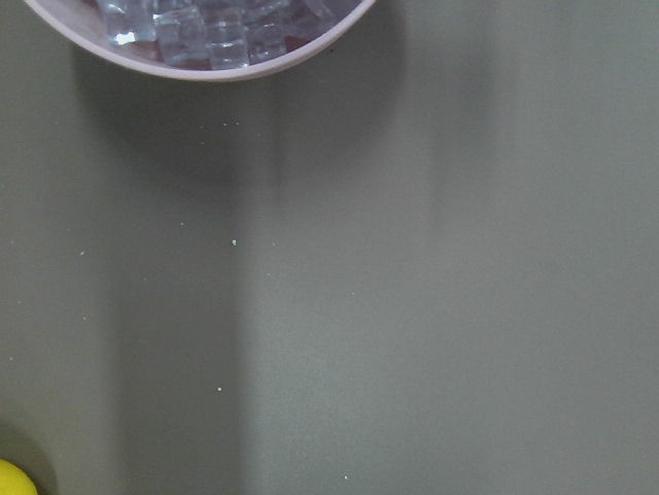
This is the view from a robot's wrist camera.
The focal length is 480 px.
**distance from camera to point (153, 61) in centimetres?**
24.2

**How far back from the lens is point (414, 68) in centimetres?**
30.7

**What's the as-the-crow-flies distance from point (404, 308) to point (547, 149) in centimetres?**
14.1

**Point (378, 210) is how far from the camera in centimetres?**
31.6

